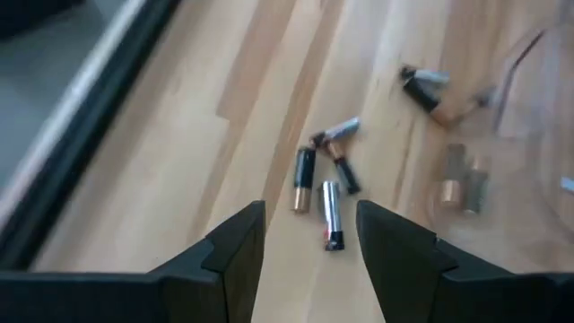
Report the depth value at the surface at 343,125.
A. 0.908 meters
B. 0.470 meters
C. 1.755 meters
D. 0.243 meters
D.
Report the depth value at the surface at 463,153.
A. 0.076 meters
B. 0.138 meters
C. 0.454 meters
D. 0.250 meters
D.
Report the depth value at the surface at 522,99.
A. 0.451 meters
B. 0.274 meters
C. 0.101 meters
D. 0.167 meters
B.
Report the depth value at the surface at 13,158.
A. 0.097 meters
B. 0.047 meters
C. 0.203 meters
C.
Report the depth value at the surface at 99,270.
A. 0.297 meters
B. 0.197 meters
B.
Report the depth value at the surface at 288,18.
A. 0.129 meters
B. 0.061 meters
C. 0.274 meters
C.
